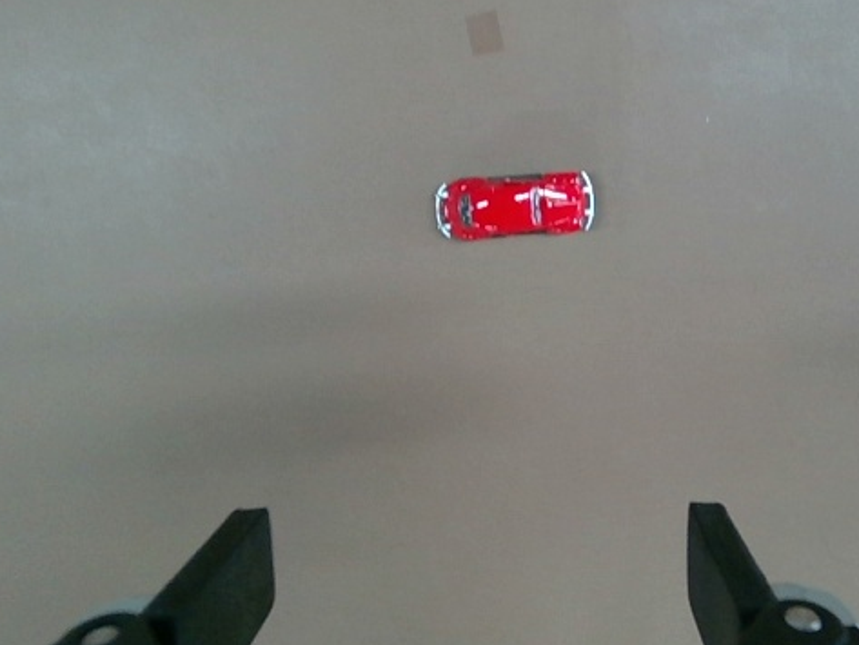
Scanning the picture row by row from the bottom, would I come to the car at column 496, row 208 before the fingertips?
no
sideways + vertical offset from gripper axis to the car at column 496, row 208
left by 1.3 centimetres, up by 6.4 centimetres
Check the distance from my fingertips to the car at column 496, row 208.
approximately 36.0 centimetres
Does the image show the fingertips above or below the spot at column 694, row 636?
above
